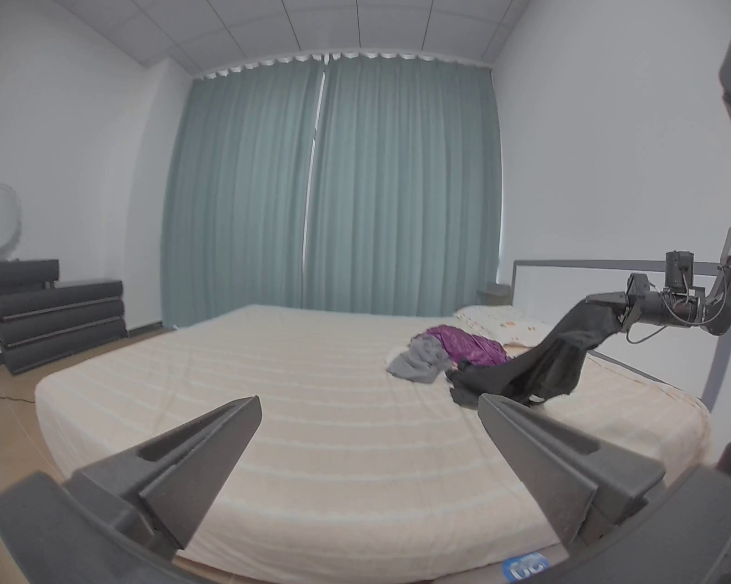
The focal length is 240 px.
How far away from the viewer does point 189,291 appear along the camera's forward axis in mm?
2047

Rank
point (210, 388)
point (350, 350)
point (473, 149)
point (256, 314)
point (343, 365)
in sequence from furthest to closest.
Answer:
point (473, 149) → point (256, 314) → point (350, 350) → point (343, 365) → point (210, 388)

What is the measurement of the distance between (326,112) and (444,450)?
7.976 feet

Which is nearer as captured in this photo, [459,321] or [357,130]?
[459,321]

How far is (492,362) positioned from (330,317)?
0.991 meters

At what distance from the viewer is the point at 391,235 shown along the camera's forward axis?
1.907 m

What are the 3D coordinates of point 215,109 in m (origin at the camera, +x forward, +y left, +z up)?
(1.825, 1.577, 1.893)

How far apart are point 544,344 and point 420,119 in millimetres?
2139

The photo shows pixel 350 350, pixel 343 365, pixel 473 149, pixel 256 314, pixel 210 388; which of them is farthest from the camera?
pixel 473 149

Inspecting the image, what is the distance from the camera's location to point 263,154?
186.9cm

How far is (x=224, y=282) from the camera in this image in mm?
2021

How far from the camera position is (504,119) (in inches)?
64.15

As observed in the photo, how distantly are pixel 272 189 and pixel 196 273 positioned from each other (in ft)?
3.620

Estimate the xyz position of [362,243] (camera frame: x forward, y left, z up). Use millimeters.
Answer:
(1925, 25, 400)

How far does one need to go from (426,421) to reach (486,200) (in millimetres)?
1961

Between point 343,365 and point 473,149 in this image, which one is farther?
point 473,149

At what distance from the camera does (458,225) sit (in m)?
1.884

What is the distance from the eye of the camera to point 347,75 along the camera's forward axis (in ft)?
5.731

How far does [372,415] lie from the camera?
526 mm

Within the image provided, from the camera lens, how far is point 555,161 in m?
1.088

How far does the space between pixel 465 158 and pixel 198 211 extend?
8.301ft

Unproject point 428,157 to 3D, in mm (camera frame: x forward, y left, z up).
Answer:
(1819, -532, 1148)

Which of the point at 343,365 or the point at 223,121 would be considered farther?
the point at 223,121
